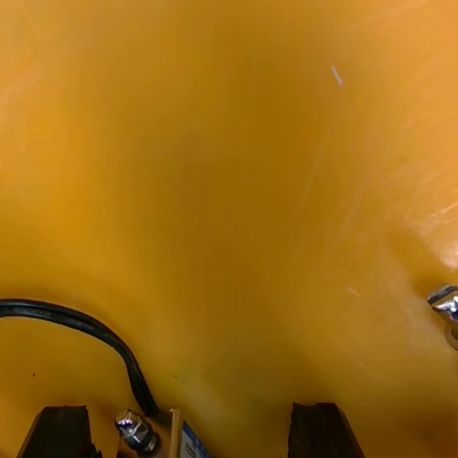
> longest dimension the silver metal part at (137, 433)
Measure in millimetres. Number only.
10
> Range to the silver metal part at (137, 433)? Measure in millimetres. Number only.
95
